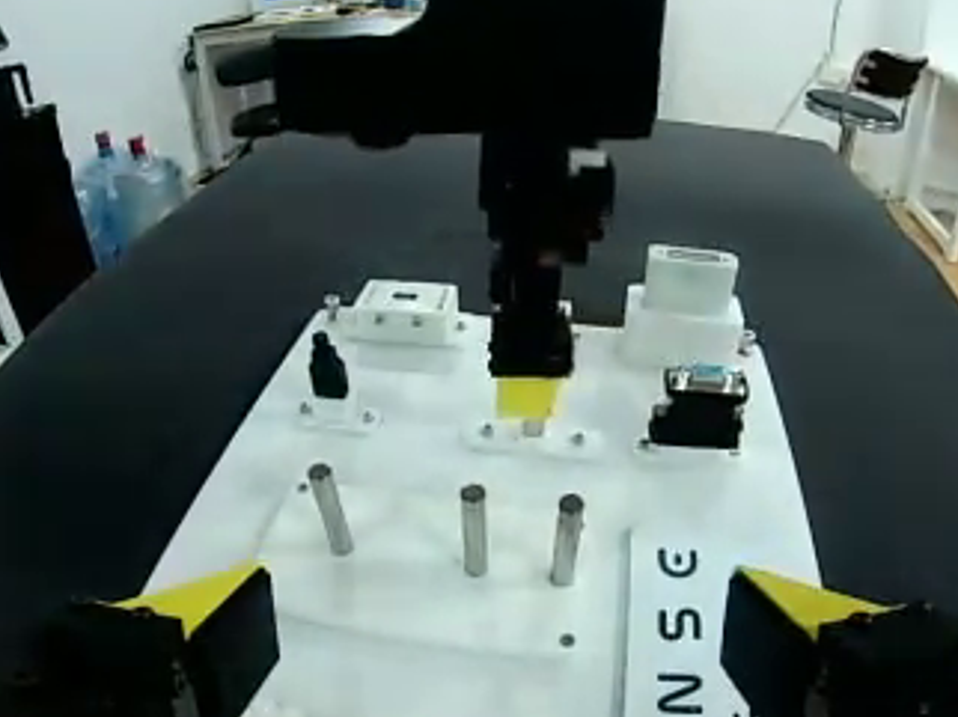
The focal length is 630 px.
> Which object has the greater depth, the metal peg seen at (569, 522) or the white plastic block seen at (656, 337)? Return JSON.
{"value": "white plastic block"}
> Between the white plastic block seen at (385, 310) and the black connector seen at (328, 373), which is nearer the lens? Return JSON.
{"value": "black connector"}
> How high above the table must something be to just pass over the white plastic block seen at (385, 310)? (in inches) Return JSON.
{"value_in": 1.1}
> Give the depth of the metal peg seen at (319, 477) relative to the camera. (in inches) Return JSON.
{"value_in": 7.6}
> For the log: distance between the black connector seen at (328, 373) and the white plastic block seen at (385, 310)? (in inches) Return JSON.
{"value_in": 2.6}
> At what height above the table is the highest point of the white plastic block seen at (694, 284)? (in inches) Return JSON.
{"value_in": 2.5}
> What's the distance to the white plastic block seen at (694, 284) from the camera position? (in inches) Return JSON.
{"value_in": 11.5}
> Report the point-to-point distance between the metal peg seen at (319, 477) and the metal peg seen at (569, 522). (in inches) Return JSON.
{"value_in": 3.2}
